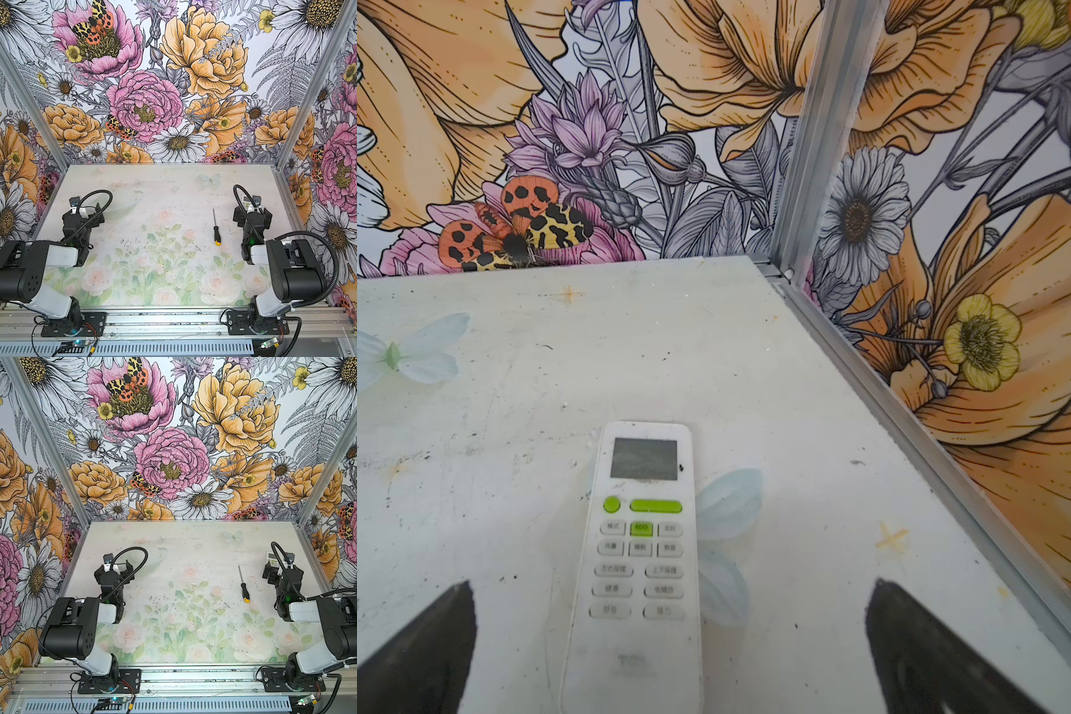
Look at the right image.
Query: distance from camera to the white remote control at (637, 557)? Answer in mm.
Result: Maybe 186 millimeters.
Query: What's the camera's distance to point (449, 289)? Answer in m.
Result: About 0.339 meters from the camera.
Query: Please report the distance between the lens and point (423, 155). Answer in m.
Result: Around 0.329 meters.
